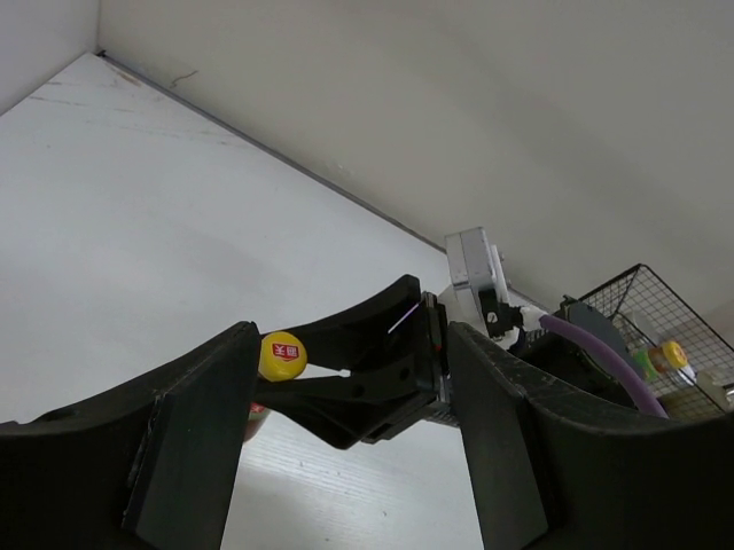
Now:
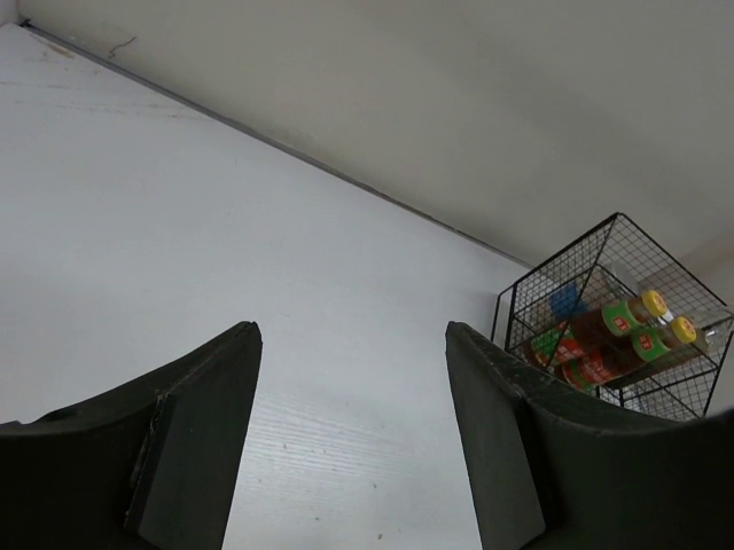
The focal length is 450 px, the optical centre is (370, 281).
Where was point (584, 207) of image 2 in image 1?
[607, 257]
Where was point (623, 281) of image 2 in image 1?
[643, 331]
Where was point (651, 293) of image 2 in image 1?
[672, 345]
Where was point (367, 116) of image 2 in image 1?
[402, 155]
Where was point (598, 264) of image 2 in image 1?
[618, 312]
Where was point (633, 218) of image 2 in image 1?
[655, 270]
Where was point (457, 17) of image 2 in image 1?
[494, 71]
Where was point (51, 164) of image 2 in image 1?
[110, 179]
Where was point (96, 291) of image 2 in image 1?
[140, 299]
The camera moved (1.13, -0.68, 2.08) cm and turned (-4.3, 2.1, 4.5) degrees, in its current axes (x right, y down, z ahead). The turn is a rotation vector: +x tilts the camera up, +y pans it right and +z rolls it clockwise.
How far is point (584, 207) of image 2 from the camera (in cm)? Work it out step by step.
Same point in image 1: (607, 257)
Lens distortion: small
Without the rotation = (607, 257) rotated by (4.3, -2.1, -4.5) degrees = (584, 206)
Shift in y = 206 - 207 = -1 px, too small to triangulate
Depth ≈ 79.1 cm
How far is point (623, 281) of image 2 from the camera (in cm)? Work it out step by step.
Same point in image 1: (643, 331)
Lens distortion: small
Without the rotation = (643, 331) rotated by (4.3, -2.1, -4.5) degrees = (622, 276)
Shift in y = 276 - 281 = -5 px, too small to triangulate
Depth ≈ 61.7 cm
